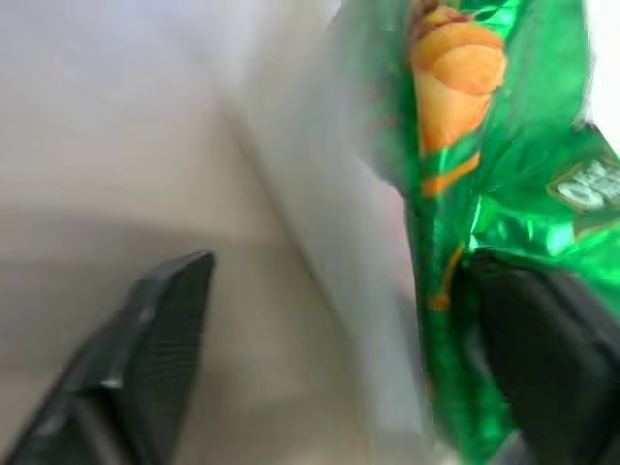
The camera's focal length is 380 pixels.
The camera's distance to pixel <498, 156> comes out to 9.3 cm.
The packet located at <465, 145> has a depth from the camera of 7.5 cm.
Pixel <551, 209> lies at roughly 9.6 cm from the camera.
The segment joining the packet located at <465, 145> and pixel <409, 99> has a length of 1.5 cm.
The z-distance from the camera to pixel <489, 285> is 8.1 cm.
In camera coordinates, pixel <516, 162> has a depth of 9.6 cm.
The distance between the lens and pixel <433, 66> is 7.2 cm.
A string stretched from pixel <551, 209> to pixel <166, 295> would measure 9.4 cm.
